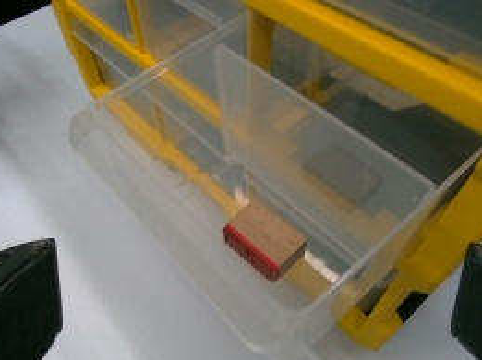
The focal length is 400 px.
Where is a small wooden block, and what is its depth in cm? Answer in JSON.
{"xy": [261, 235], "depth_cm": 19.5}
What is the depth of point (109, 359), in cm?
30.4
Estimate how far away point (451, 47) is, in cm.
13.0
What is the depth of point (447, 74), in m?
0.132
